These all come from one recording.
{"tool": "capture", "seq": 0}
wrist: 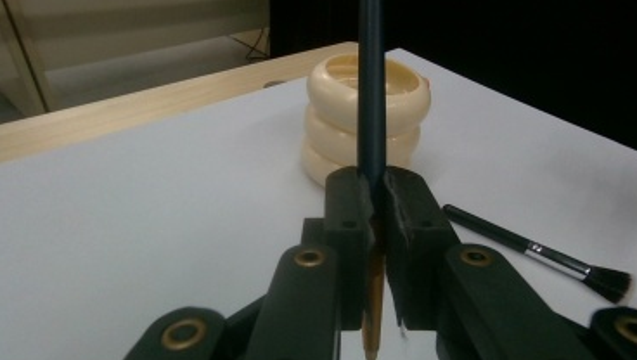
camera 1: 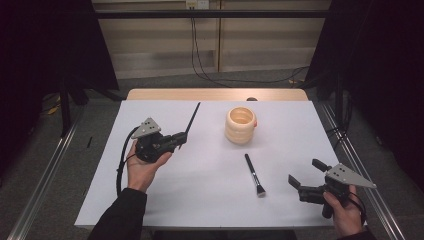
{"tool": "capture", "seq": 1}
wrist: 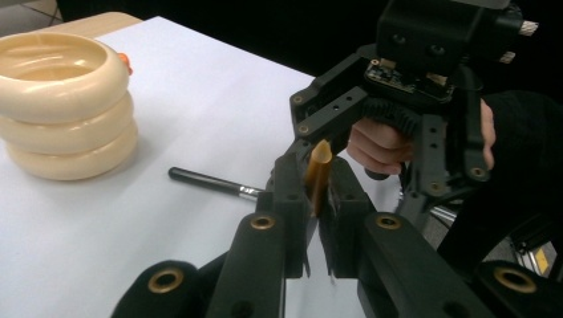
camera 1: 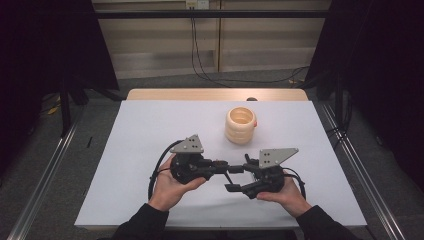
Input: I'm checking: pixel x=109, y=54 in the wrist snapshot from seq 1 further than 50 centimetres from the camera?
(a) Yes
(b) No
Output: (b)
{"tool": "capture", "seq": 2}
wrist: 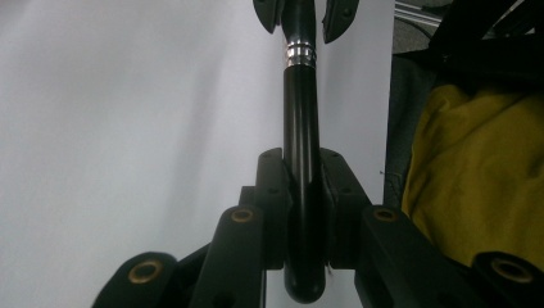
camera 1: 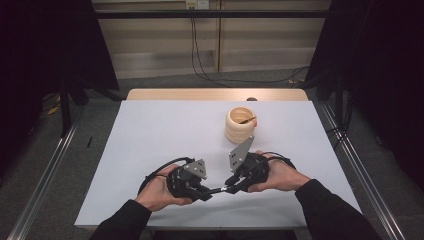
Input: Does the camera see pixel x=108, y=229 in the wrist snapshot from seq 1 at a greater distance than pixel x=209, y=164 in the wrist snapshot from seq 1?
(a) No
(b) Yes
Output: (a)
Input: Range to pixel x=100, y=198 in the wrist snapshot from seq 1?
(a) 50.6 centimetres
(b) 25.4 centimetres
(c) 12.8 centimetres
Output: (b)
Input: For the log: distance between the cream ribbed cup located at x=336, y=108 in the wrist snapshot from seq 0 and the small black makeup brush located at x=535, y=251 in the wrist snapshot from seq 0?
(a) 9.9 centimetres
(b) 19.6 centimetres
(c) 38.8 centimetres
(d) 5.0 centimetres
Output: (b)
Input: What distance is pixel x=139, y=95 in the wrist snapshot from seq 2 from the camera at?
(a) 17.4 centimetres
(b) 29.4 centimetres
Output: (a)
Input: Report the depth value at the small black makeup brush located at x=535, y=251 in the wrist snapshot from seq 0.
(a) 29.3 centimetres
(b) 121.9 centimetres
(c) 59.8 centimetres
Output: (a)
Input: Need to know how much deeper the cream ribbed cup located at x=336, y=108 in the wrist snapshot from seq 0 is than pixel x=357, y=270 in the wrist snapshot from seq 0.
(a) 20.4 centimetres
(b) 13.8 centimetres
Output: (a)
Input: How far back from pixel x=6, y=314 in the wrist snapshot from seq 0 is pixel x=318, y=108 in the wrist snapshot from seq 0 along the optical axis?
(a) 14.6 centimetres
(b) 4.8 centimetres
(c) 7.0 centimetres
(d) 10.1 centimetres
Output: (c)
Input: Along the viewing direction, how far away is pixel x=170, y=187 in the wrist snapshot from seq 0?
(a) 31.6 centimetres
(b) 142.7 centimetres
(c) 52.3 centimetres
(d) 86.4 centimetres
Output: (a)
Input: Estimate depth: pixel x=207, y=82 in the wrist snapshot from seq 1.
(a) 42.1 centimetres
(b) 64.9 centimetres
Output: (a)
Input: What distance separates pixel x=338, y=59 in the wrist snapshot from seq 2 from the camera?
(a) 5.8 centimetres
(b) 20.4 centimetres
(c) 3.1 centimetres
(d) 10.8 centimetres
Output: (b)
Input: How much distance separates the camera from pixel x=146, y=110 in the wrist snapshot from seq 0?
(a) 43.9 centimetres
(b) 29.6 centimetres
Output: (a)
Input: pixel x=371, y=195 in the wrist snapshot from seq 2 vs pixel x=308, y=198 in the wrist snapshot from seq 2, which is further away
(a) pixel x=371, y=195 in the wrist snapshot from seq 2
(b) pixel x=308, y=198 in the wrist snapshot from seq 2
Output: (a)
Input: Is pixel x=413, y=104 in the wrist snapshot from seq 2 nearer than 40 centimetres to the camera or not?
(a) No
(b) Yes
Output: (b)
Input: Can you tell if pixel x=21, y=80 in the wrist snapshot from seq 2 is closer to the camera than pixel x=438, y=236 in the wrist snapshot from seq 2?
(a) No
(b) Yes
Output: (b)
